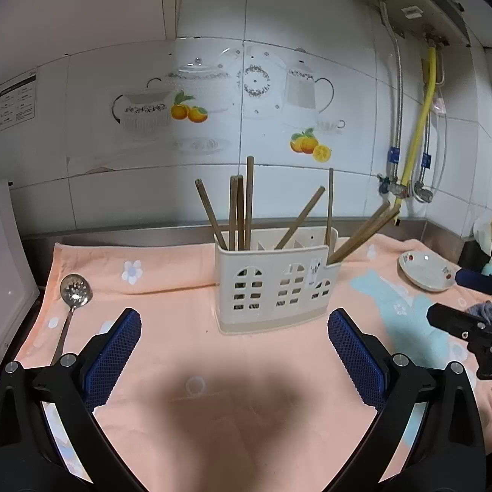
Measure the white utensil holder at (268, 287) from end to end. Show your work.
True size: about 15.5 cm
Edge pixels: (275, 228), (280, 328)
Size in pixels = sqrt((280 - 275)^2 + (328 - 228)^2) = 100 px
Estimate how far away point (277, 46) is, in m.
0.32
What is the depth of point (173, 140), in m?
0.37
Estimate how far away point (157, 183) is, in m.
0.40
